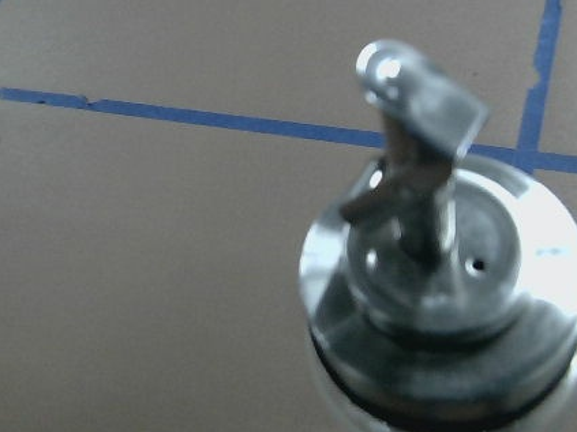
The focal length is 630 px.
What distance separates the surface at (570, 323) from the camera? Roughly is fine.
I'd say 111 mm.

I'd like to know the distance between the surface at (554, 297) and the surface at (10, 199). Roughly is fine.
Somewhere around 334 mm.

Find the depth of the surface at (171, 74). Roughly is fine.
397 mm from the camera.

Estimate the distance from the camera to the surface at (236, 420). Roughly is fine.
Depth: 275 mm.

